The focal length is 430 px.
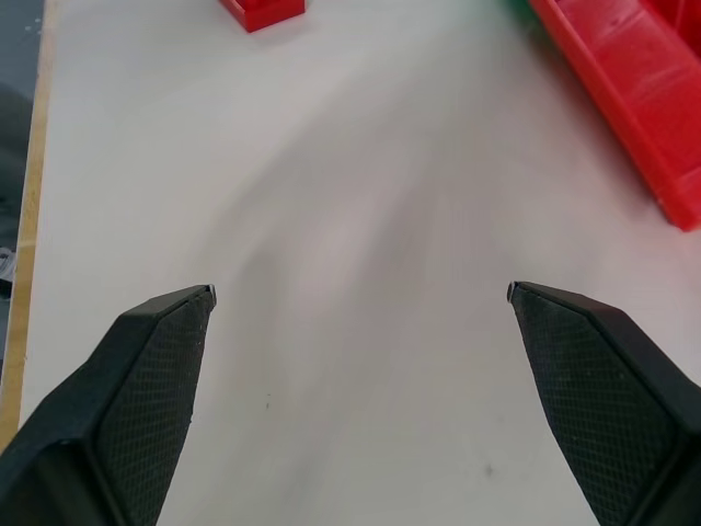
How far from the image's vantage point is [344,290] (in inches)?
5.61

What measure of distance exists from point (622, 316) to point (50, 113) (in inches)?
8.24

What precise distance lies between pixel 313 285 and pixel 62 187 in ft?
0.334

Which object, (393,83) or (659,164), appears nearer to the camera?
(659,164)

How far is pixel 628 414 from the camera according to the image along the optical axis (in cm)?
6.3

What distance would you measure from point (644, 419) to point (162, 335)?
7.5 cm

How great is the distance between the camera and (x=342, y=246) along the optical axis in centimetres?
15.0

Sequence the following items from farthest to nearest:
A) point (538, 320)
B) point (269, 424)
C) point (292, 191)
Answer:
point (292, 191) > point (269, 424) > point (538, 320)

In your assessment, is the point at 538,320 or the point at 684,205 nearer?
the point at 538,320

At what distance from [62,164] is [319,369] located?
12.6cm

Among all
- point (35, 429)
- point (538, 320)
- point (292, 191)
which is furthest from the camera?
point (292, 191)

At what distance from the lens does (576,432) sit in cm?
7.5

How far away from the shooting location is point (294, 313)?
138 millimetres

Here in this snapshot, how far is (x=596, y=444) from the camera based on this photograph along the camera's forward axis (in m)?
0.070

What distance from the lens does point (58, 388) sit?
0.061 m

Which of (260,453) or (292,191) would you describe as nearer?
(260,453)

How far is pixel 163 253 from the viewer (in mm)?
146

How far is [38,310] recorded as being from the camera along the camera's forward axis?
13.9 centimetres

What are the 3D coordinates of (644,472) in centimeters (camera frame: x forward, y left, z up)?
(6.0, -4.2, -3.0)

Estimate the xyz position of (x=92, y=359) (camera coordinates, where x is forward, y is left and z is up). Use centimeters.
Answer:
(6.4, 3.8, -1.5)

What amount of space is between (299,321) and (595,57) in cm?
14.2

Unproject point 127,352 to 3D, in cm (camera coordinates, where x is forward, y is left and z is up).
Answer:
(6.5, 3.3, -1.4)

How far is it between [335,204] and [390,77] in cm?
7.0
